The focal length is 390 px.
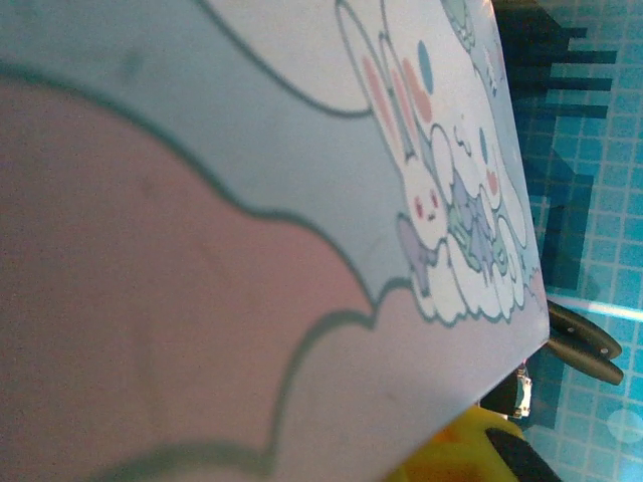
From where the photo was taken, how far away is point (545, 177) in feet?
1.959

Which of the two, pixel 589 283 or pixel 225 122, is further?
pixel 589 283

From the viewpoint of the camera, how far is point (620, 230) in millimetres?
559

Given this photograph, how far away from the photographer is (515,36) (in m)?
0.631

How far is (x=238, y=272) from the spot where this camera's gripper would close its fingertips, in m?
0.062

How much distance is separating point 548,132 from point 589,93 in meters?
0.080

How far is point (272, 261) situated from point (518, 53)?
734 mm

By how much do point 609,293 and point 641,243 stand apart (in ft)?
0.274

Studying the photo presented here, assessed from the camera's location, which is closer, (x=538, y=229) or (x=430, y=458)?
(x=430, y=458)

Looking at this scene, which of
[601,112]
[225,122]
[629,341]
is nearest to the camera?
[225,122]

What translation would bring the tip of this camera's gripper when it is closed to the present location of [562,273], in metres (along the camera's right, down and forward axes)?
(0.356, 0.015, 0.483)

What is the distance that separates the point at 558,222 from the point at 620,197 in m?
0.089

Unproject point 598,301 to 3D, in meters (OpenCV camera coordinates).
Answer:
(0.399, 0.088, 0.558)

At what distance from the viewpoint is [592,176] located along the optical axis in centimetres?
57.7

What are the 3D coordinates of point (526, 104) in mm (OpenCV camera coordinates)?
(327, -216, 616)

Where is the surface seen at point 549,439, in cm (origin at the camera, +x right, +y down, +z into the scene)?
(32.8, 28.7, 55.8)

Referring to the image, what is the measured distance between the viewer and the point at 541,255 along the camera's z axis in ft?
1.930

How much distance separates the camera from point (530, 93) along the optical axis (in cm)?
61.6

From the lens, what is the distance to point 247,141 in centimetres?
4.3

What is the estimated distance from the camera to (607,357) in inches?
18.38

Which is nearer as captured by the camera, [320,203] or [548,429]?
[320,203]

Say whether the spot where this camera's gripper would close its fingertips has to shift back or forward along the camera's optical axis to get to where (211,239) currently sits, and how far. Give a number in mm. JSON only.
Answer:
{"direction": "back", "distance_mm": 54}

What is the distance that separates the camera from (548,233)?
1.927 ft

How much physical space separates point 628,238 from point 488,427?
2.115 ft

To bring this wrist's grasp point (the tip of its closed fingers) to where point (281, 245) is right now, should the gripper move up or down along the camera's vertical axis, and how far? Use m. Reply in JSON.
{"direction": "up", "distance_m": 0.034}

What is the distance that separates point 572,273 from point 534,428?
23.3cm

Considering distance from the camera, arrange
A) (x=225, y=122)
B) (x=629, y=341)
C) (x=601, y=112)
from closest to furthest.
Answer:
(x=225, y=122)
(x=629, y=341)
(x=601, y=112)
